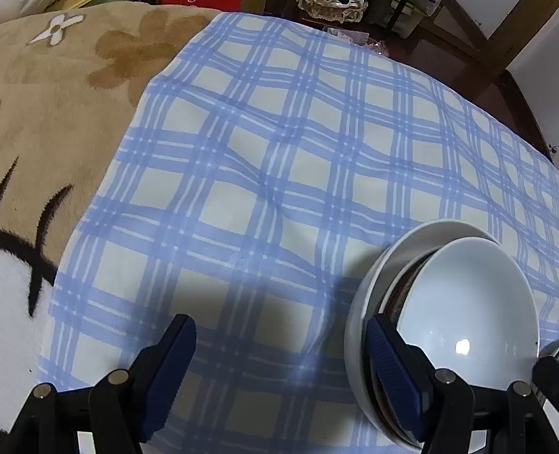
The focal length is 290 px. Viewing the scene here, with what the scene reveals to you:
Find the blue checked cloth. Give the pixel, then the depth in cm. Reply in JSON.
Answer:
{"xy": [286, 150], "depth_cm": 20.7}

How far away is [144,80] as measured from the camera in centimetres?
20.7

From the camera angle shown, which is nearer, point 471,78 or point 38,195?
point 38,195

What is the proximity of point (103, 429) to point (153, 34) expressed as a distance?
329 mm

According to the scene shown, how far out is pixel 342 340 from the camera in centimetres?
16.1

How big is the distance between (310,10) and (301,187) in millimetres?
1018

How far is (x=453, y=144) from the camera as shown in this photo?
236mm

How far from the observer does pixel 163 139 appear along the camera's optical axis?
0.180 m

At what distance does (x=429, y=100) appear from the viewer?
253 millimetres

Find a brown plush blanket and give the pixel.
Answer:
(6, 126)

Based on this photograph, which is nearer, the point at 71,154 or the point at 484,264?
the point at 484,264

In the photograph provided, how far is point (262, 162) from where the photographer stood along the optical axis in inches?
7.88

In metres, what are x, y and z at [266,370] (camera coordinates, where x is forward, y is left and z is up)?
(0.145, 0.008, -0.079)

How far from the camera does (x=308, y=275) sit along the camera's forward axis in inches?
6.69

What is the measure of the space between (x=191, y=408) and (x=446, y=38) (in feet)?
6.971

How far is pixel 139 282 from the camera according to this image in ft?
0.485

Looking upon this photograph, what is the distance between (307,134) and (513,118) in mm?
1870

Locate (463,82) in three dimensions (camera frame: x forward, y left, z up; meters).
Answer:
(1.188, -0.995, 0.804)
